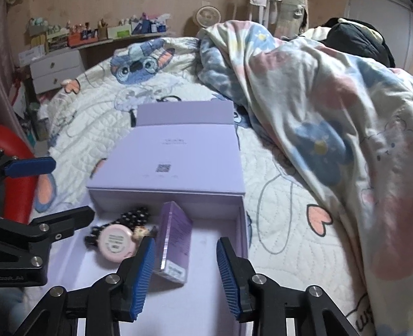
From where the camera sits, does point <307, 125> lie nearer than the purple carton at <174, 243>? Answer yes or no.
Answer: No
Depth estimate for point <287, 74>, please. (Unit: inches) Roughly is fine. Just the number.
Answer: 16
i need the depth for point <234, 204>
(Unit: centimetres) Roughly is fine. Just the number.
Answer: 24
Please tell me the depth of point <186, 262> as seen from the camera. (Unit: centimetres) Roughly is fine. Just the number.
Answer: 21
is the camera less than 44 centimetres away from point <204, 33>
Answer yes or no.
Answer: No
